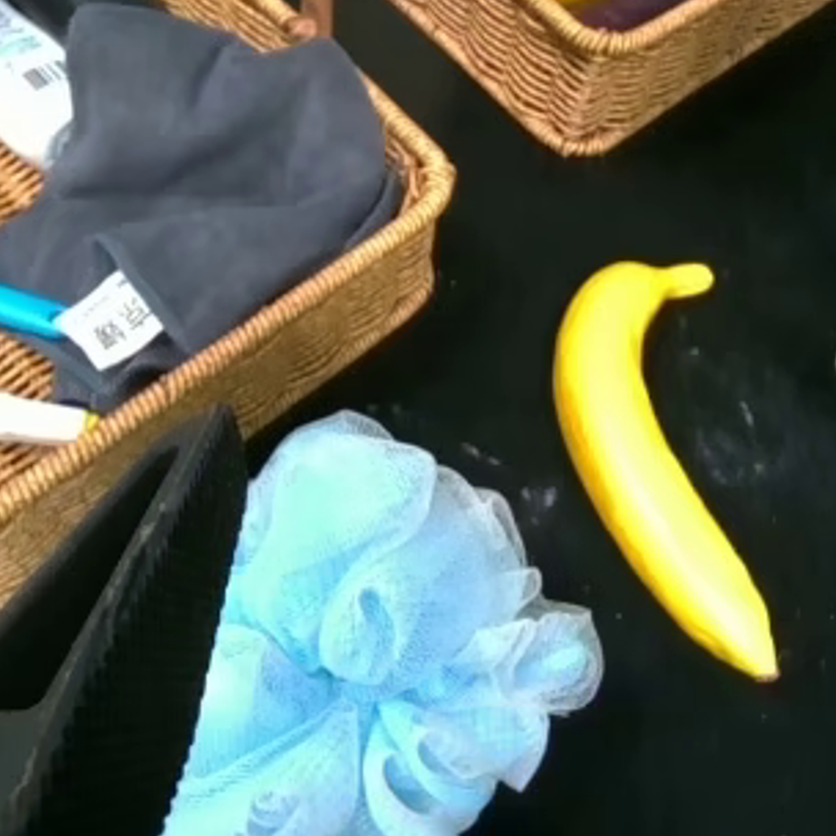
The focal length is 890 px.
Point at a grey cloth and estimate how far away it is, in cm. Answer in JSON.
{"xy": [221, 180], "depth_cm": 33.5}
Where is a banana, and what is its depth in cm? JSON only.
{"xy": [655, 512], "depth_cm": 33.4}
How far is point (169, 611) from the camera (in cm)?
9.5
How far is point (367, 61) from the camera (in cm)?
44.4
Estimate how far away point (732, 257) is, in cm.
42.7
